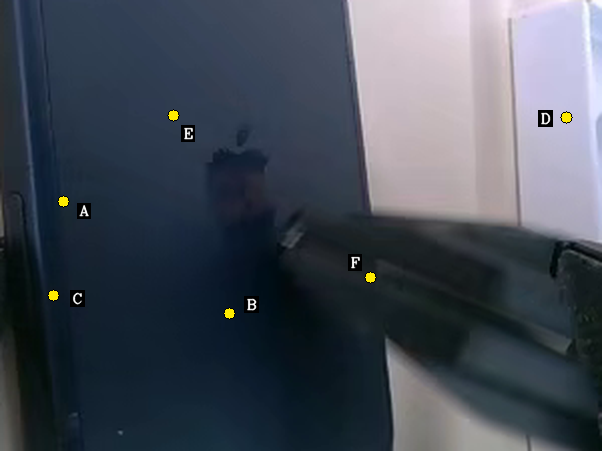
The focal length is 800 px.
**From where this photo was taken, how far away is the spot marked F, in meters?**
0.121 meters.

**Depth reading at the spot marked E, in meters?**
0.110 meters.

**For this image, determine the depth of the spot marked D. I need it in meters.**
0.226 meters.

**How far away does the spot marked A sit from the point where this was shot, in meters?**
0.094 meters.

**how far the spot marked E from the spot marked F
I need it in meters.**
0.038 meters.

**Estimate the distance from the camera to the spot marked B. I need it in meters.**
0.117 meters.

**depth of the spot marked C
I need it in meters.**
0.092 meters.

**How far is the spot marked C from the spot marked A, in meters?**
0.011 meters.

